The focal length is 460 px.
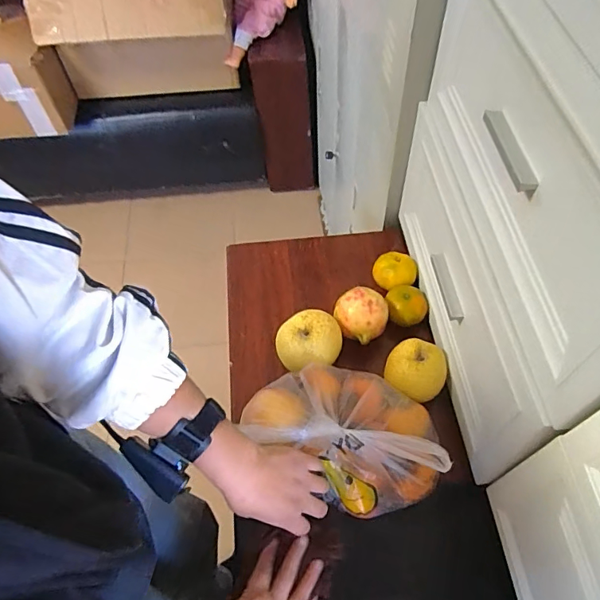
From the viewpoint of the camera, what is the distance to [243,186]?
1.91 meters

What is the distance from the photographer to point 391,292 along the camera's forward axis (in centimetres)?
69.4

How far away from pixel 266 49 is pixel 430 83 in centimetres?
108.7

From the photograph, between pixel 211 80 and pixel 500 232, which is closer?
pixel 500 232

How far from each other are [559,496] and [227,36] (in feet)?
5.10

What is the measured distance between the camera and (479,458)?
21.41 inches

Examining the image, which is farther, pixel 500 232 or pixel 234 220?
pixel 234 220

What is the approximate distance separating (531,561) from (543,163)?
1.287 feet

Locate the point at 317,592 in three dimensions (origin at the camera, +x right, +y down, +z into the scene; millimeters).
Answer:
(21, 335, 491)

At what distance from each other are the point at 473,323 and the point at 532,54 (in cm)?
28.2

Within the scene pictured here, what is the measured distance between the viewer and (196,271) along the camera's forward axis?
2002 mm

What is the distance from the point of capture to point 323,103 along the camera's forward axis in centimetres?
156.9

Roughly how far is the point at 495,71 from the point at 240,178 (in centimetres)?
148.5

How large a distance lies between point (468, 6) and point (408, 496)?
534mm

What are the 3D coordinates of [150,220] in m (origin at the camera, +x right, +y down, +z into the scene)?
(-0.586, -0.296, 1.964)

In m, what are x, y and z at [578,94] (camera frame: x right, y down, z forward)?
(0.198, -0.143, 0.333)

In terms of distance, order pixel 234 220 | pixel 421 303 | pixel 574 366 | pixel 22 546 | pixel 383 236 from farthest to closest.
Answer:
pixel 234 220 > pixel 383 236 > pixel 421 303 > pixel 574 366 > pixel 22 546

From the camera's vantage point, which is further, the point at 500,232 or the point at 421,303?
the point at 421,303

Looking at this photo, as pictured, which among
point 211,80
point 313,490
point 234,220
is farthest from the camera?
point 234,220

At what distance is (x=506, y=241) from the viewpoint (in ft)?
1.50

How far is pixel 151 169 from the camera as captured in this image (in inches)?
72.64

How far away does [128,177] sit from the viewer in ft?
6.12

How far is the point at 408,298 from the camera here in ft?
2.22
